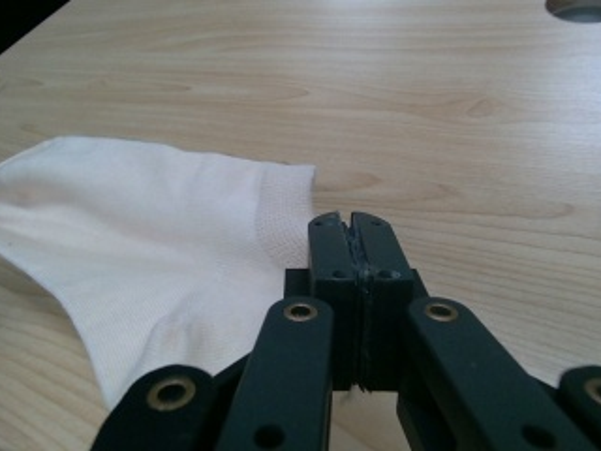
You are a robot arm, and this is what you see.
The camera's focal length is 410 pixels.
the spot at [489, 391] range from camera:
52 mm
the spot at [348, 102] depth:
243 mm
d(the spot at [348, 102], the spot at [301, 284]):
178 mm
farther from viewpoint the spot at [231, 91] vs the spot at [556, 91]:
the spot at [231, 91]
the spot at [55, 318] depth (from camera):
206 mm
